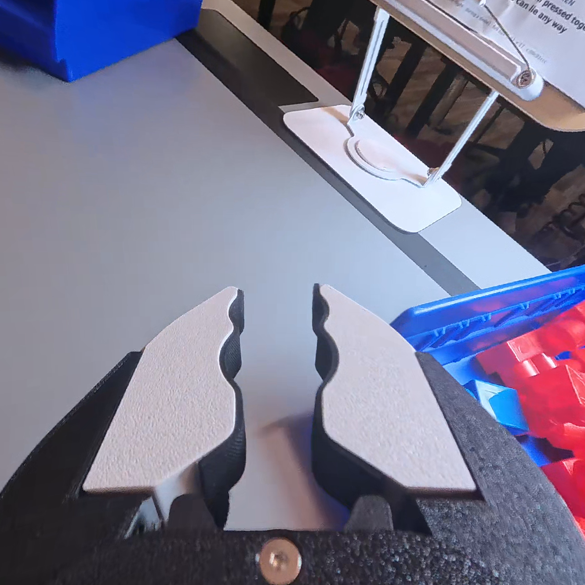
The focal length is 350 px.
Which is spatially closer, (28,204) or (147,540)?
(147,540)

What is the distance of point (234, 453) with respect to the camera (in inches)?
2.71

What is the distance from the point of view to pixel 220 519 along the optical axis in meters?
0.178

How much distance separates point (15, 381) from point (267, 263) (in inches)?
7.42

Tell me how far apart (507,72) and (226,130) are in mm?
265

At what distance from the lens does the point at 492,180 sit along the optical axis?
219.9cm

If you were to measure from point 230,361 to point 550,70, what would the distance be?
14.07 inches

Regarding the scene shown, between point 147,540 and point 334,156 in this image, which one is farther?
point 334,156

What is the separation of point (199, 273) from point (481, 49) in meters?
0.294

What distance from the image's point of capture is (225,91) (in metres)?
0.453

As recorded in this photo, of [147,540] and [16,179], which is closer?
[147,540]

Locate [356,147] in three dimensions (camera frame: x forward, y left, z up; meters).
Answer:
(0.461, -0.078, 0.179)

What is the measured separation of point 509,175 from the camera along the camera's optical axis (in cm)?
213.6

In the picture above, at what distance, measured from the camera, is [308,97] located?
0.527m

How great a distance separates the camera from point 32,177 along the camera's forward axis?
269 millimetres

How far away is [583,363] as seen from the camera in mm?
311

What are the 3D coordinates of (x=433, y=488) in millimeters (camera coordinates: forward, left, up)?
(62, -25, -35)
